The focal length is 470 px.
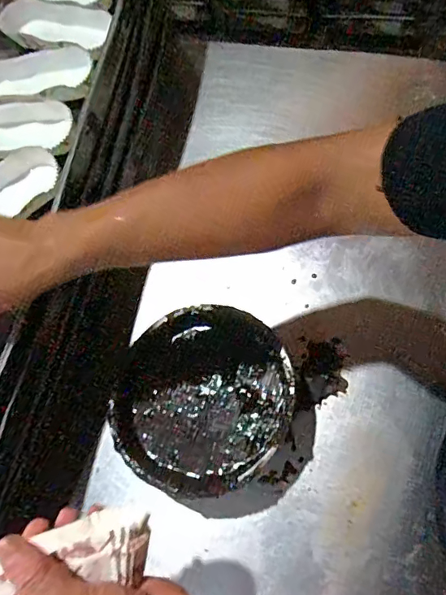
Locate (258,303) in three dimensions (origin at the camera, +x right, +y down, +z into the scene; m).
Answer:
(0.057, 0.009, 0.604)

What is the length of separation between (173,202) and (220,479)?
0.30m

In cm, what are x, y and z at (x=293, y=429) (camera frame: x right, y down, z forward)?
(9.1, 15.5, 53.6)

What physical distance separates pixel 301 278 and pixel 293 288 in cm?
1.7

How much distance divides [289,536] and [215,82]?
64.4 cm

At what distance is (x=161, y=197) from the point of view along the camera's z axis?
1.232ft

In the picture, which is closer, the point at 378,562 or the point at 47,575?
the point at 47,575

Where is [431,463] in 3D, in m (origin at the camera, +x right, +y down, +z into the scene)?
(0.243, 0.189, 0.496)

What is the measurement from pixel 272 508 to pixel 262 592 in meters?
0.08

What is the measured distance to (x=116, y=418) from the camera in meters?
0.53

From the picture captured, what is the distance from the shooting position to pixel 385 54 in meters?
0.70

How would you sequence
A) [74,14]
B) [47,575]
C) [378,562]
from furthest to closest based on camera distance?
1. [74,14]
2. [378,562]
3. [47,575]

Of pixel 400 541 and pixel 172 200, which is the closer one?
pixel 172 200

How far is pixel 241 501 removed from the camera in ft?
1.71

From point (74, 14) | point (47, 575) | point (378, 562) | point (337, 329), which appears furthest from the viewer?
point (74, 14)

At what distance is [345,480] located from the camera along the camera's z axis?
0.51 m

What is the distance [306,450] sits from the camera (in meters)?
0.53

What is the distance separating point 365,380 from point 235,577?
256 millimetres

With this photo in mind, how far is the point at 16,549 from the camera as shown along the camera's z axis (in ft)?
1.00

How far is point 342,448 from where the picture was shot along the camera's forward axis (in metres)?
0.52

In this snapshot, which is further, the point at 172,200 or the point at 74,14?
the point at 74,14

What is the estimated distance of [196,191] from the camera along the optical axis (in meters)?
0.38

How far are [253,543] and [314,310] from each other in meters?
0.27
